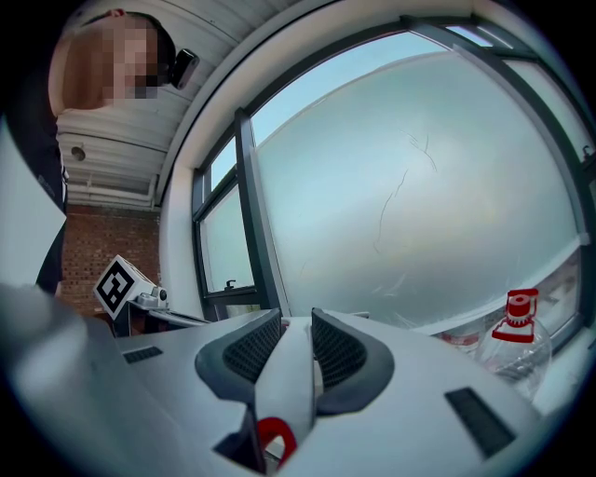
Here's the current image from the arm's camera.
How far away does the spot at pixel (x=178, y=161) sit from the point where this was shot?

Around 1.260m.

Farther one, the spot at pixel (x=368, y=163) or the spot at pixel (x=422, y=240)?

I'd go with the spot at pixel (x=368, y=163).

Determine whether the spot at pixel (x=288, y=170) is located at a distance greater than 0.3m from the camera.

Yes.

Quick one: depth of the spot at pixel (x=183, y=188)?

1.316m from the camera.

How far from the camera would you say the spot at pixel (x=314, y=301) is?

Somewhere near 0.615m.

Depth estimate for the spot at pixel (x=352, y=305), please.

That's 0.520m.

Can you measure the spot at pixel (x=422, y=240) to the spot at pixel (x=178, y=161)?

My estimate is 2.249m.

